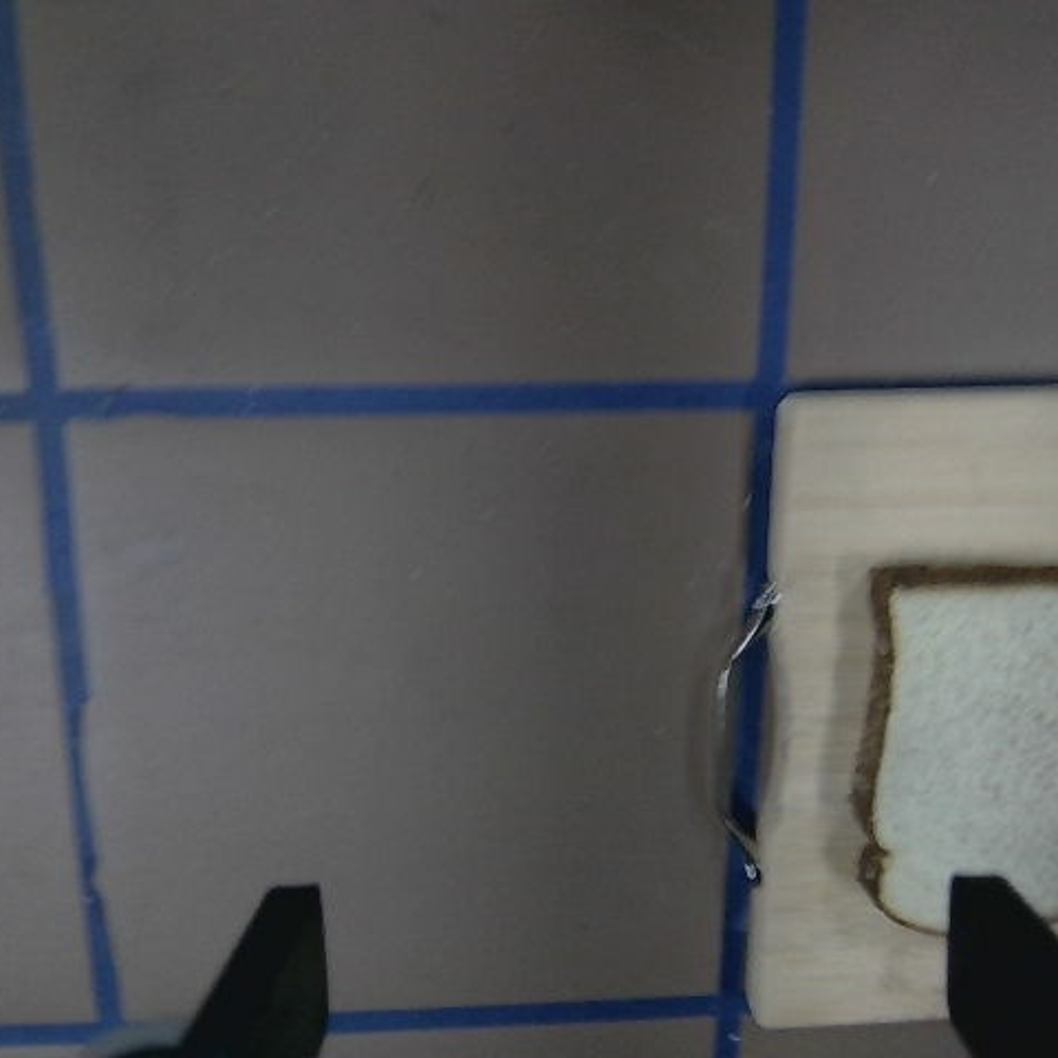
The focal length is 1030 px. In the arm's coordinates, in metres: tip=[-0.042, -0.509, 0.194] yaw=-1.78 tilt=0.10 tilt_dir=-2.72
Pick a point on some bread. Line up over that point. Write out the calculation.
Bread: at (1021, 677)
Going straight down, the gripper lands at: (552, 584)
Gap right in the image ≈ 0.155 m
Gap up in the image ≈ -0.032 m
Image right, in the arm's axes = (cos(yaw), sin(yaw)) = (cos(-1.78), sin(-1.78)) = (-0.208, -0.978)
Image up, in the arm's axes = (-sin(yaw), cos(yaw)) = (0.978, -0.208)
Move = gap right * image right + gap up * image up = 0.155 * (-0.208, -0.978) + (-0.032) * (0.978, -0.208) = (-0.064, -0.145) m
Goal = tip + move = (-0.042, -0.509) + (-0.064, -0.145) = (-0.106, -0.654) m
Distance to move = sqrt((-0.064)^2 + (-0.145)^2) = 0.158 m
Already lined up (within 0.02 m)? 0.158 >= 0.02, so no
